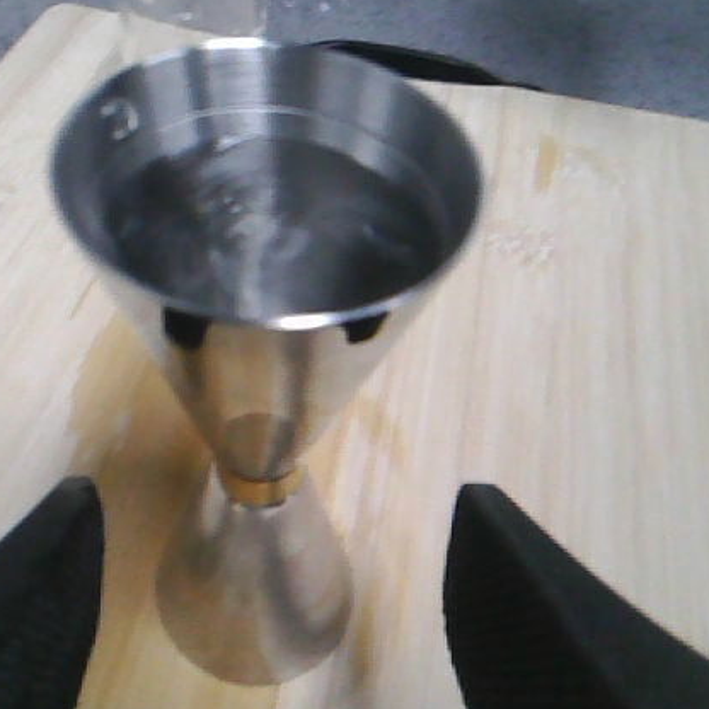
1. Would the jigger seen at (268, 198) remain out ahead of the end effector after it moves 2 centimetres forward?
no
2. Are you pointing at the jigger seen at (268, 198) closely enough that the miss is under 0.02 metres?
no
